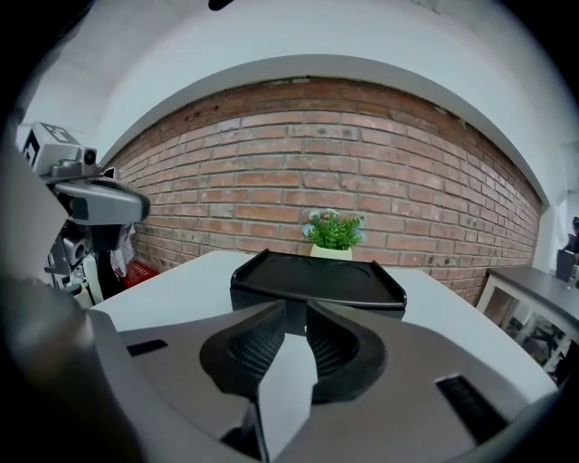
Operator: Which is further into the scene, the box at pixel [317, 276] or the surface at [338, 313]?
a) the box at pixel [317, 276] b) the surface at [338, 313]
Robot: a
Operator: I want to know how far the surface at [362, 284] is from the camera.
a) 2.2 centimeters b) 4.5 centimeters c) 19.7 centimeters d) 9.4 centimeters
Robot: c
Operator: distance camera the surface at [179, 273]
a) 91.7 centimeters b) 30.1 centimeters c) 52.5 centimeters d) 17.3 centimeters
Robot: b
Operator: Along the viewing direction, how far away is the surface at [294, 313]?
a) 29.8 centimeters b) 16.5 centimeters
Robot: b
Operator: Need the closer of the surface at [281, 277] and the surface at [278, 259] to the camera.
a) the surface at [278, 259] b) the surface at [281, 277]
Robot: b
